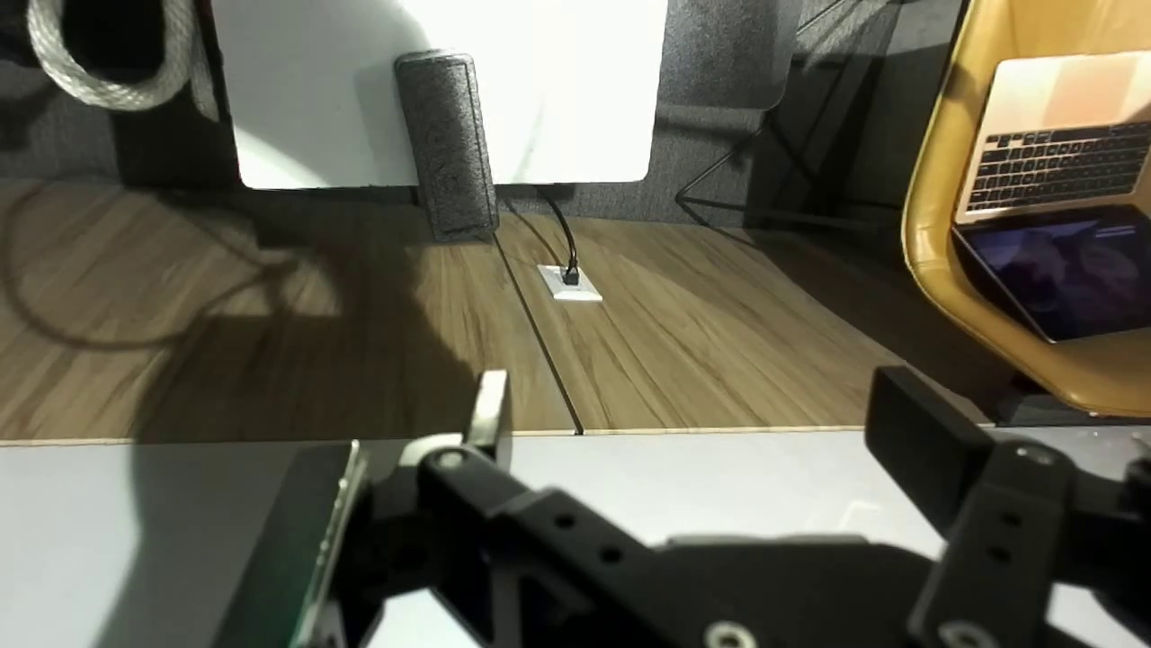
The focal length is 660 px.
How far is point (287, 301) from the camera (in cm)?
92.9
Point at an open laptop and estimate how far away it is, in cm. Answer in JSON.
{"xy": [1061, 171], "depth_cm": 77.2}
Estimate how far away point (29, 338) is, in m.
0.74
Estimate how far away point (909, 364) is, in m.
1.05
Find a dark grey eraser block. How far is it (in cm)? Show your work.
Position in the image: (447, 144)
Edge pixels: (431, 50), (462, 239)
Apparent size = √((462 - 431)² + (239 - 50)²) = 192 px
Actual size ≈ 12.9 cm
Depth = focal length × actual size / apparent size = 660 × 12.9 / 192 = 44.3 cm
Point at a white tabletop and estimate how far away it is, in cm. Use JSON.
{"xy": [584, 98], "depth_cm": 47.9}
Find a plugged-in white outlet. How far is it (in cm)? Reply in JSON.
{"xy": [575, 288], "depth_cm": 114.5}
